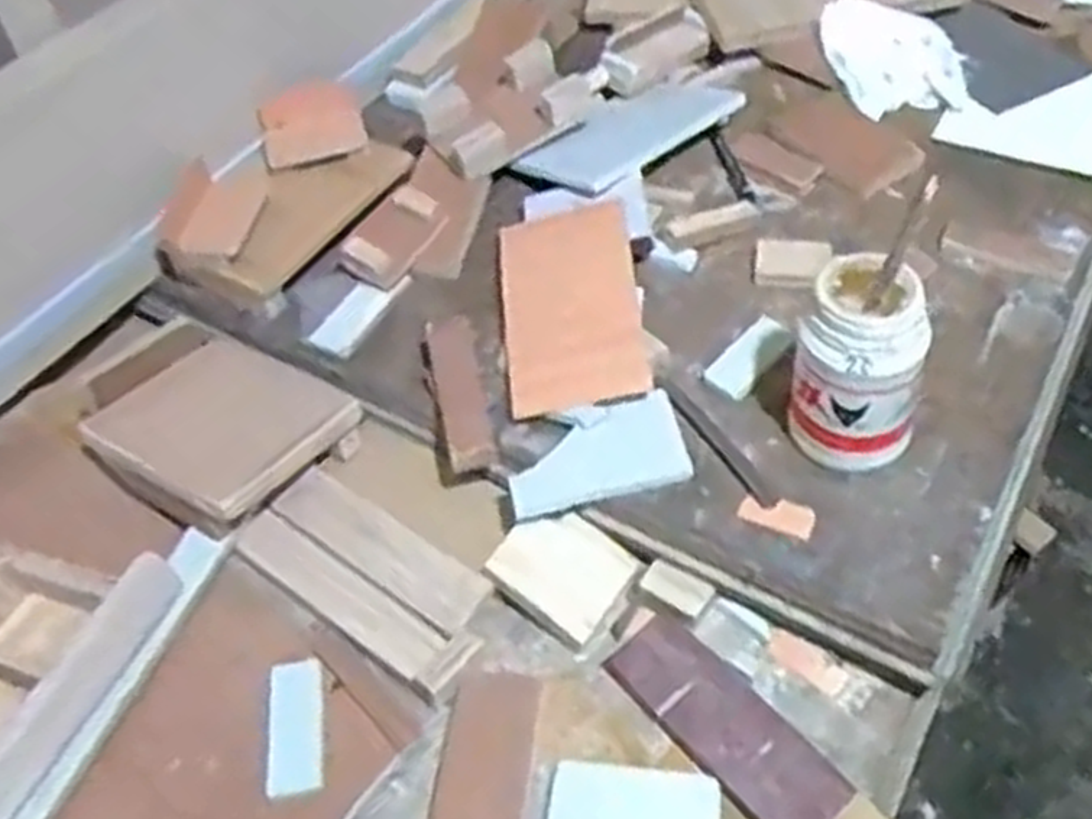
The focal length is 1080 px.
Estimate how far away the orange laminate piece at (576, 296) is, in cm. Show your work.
Edges: (550, 217), (585, 408)
Physical size ≈ 14.5 cm
Size in pixels = √((585 - 550)² + (408 - 217)²) = 194 px
Distance = focal length × physical size / size in pixels = 1080 × 14.5 / 194 = 80.7 cm
